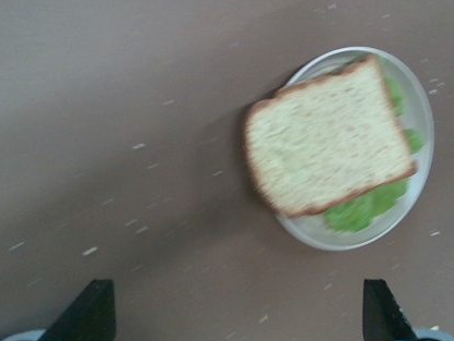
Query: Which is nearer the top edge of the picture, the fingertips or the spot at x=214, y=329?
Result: The fingertips
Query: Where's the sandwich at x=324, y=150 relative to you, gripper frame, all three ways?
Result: Right 2.3 in, then up 1.0 in, then forward 7.9 in
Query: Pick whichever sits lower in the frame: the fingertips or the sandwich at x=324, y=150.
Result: The fingertips
